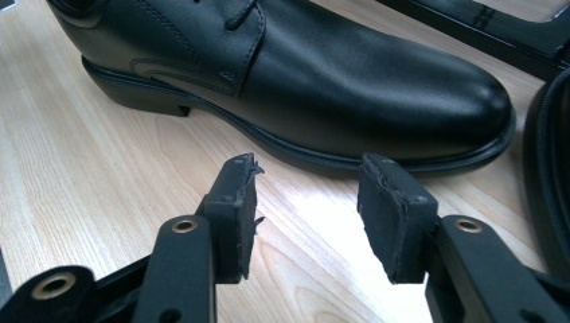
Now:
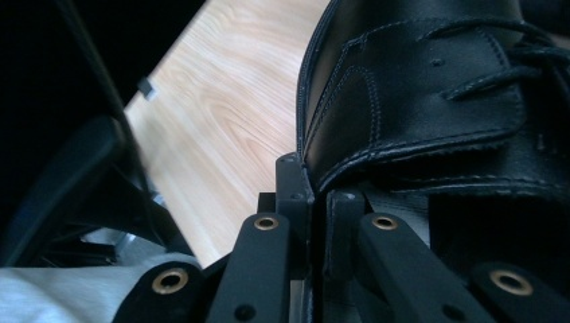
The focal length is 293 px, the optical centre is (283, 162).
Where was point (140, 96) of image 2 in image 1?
out of view
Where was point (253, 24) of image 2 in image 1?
out of view
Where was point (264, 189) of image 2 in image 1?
[128, 135]
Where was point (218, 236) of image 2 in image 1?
[40, 188]
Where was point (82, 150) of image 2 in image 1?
out of view
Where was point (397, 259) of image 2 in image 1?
on the gripper
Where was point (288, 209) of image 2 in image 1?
on the gripper
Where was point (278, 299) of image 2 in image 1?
on the gripper
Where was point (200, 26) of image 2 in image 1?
out of view
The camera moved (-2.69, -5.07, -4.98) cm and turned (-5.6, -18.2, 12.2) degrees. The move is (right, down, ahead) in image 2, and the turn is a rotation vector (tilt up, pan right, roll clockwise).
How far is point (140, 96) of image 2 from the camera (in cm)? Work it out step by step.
In image 1: out of view, so can't triangulate
Depth by eye ≈ 47.4 cm
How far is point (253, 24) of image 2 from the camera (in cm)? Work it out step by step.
In image 1: out of view, so can't triangulate
Depth by eye ≈ 38.6 cm
